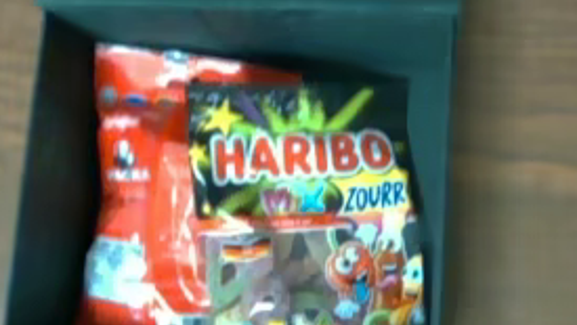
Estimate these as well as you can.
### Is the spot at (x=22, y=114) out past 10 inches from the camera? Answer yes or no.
yes

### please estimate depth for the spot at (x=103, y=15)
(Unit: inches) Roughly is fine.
13 inches

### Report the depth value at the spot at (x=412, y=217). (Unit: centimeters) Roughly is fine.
34 centimeters

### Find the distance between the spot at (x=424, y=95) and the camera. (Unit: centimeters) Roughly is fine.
35 centimeters

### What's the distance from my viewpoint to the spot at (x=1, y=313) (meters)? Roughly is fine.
0.40 meters

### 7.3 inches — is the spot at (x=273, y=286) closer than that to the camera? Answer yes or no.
no

